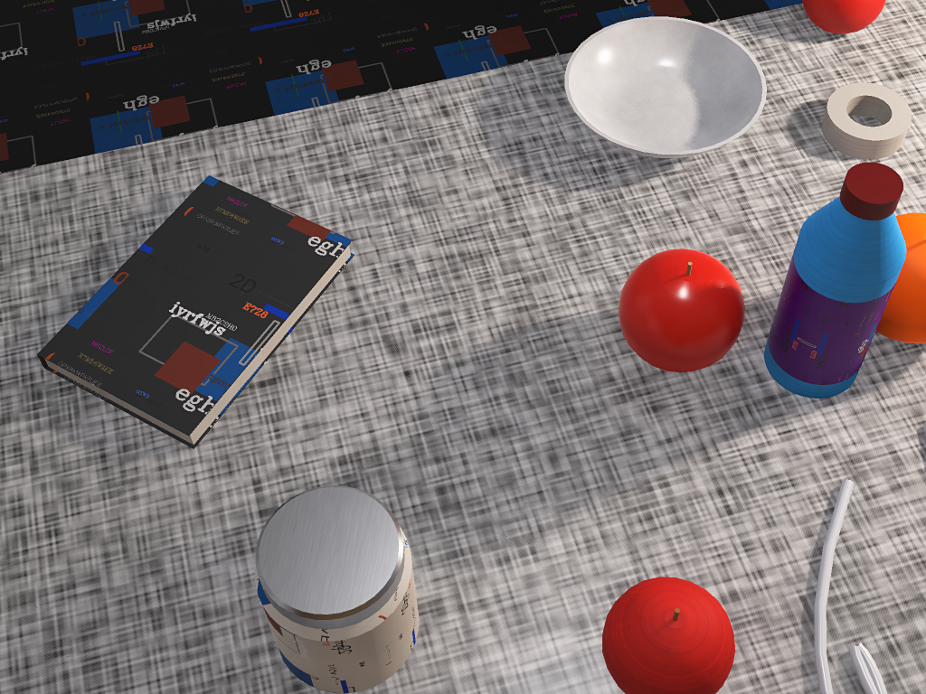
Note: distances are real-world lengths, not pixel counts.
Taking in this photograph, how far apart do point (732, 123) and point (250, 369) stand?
1.266 feet

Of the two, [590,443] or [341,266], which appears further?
[341,266]

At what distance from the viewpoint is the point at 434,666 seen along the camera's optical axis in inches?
26.43

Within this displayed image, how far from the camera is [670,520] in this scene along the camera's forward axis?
720mm

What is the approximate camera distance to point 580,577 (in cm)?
70.0

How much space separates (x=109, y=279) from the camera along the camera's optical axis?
81.3 centimetres

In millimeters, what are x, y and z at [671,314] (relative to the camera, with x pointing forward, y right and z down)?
(729, 122, -19)

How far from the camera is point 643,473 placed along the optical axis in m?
0.738

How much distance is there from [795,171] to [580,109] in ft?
0.519

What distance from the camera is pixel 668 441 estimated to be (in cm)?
75.1

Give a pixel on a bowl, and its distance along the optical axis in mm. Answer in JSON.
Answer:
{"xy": [665, 87], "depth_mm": 925}

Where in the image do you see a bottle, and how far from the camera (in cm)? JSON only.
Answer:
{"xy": [837, 286], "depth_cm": 68.0}

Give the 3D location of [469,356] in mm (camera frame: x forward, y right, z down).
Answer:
(791, 4, 6)

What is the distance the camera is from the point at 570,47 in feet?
7.425

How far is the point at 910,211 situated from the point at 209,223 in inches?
18.88

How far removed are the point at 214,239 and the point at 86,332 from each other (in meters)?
0.106

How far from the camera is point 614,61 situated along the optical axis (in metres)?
0.930

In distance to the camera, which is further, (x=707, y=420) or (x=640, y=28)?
(x=640, y=28)

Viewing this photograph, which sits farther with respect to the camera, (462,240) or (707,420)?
(462,240)
